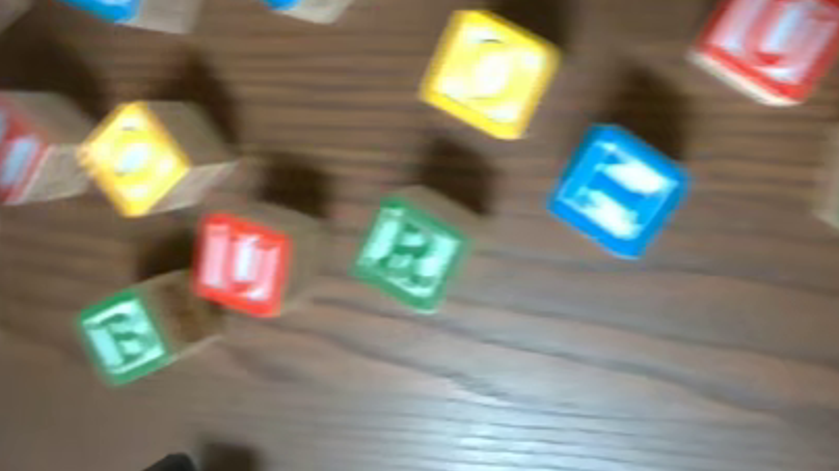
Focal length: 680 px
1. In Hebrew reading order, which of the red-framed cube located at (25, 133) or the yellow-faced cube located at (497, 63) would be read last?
the red-framed cube
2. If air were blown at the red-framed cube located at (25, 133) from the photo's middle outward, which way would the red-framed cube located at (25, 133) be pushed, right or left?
left
